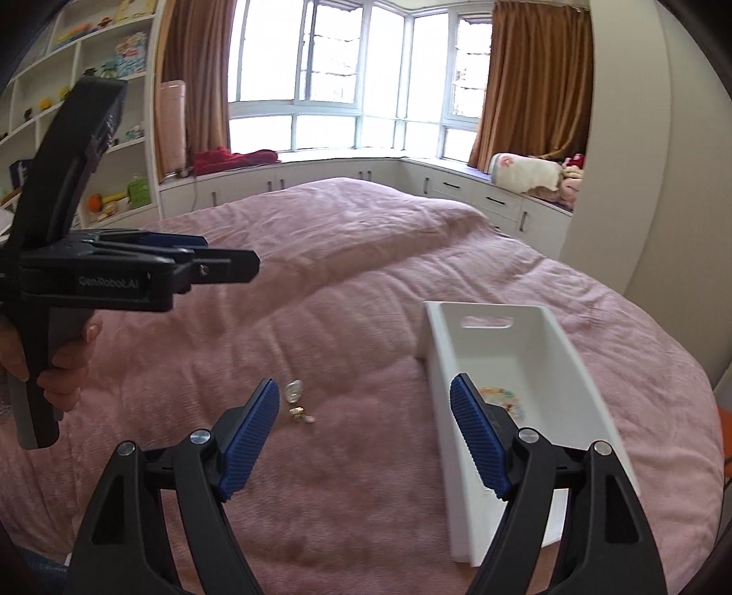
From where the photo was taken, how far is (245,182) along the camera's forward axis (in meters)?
1.407

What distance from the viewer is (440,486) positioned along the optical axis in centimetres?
24.2

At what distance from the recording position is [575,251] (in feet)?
3.346

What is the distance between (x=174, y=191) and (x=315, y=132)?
1.451m

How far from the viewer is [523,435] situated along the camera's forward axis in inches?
2.77

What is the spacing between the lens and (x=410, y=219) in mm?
687

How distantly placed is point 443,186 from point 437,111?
1094mm

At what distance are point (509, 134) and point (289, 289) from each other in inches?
82.68

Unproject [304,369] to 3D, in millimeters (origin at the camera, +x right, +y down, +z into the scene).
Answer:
(-78, 82, 345)

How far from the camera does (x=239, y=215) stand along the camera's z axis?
0.843m

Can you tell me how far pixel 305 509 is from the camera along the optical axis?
0.218 m

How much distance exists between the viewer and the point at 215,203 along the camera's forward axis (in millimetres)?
1347

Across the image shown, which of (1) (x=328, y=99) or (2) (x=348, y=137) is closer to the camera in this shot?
(1) (x=328, y=99)

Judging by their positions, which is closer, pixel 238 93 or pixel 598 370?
pixel 598 370

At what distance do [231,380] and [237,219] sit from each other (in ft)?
2.203

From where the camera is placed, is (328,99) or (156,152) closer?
(156,152)

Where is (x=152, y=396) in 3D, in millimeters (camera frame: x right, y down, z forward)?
(-273, 118, 268)
